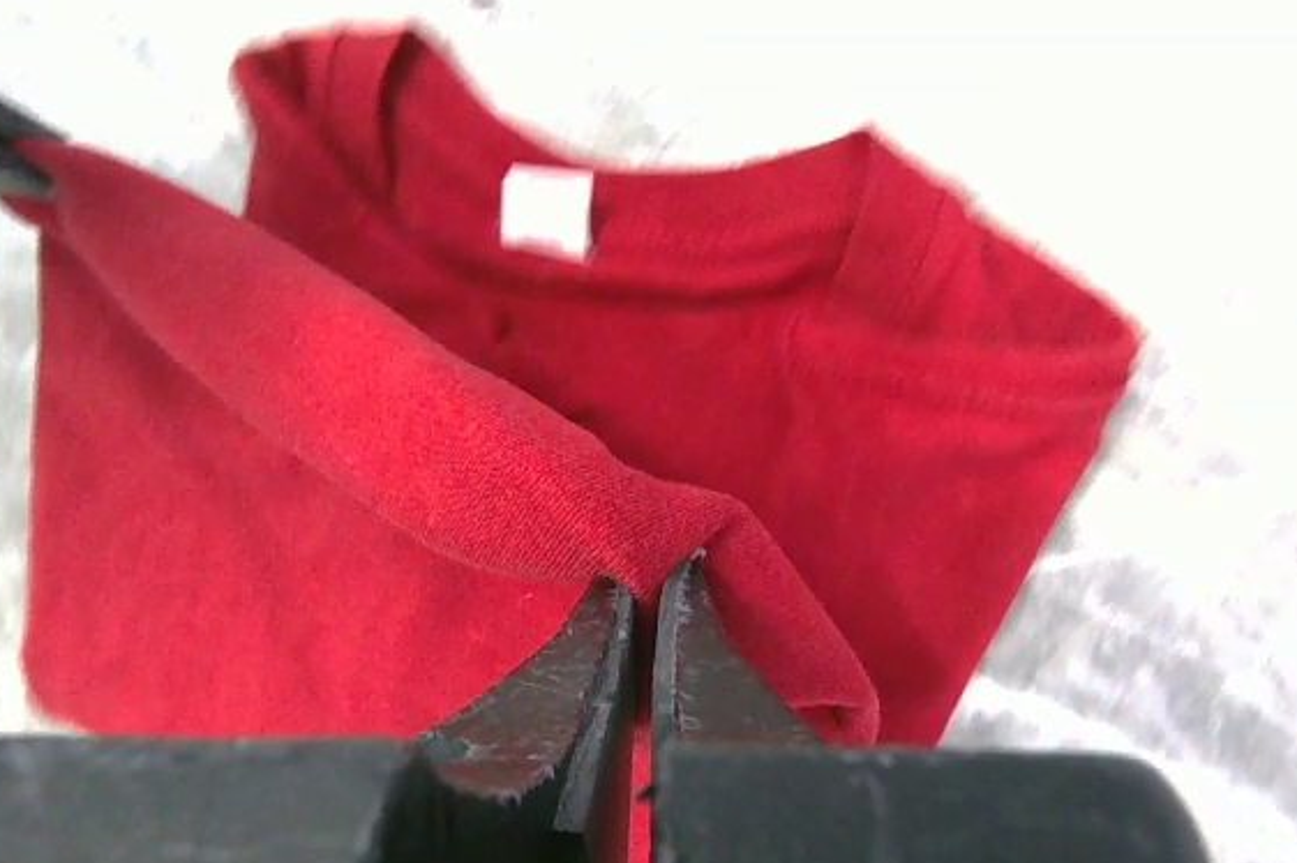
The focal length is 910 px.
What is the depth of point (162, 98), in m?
0.29
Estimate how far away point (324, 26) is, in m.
0.27
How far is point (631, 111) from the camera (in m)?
0.25
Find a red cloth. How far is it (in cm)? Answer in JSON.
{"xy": [351, 437], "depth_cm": 16.1}
